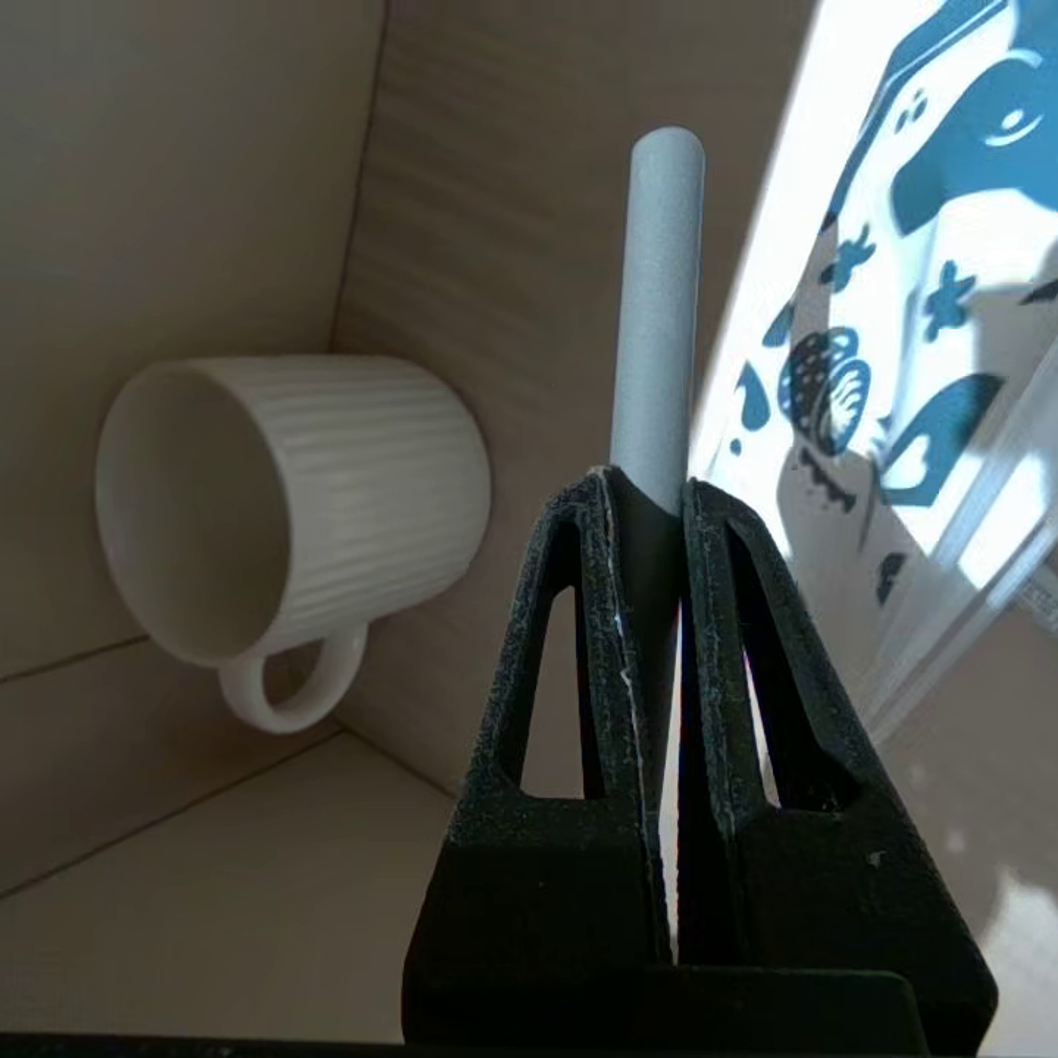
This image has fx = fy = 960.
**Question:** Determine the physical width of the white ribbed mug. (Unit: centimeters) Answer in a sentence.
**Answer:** The width across the white ribbed mug works out to 11.7cm.

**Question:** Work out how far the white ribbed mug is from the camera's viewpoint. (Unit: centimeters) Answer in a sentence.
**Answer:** Along the camera's viewing axis, the white ribbed mug is 25.3cm out.

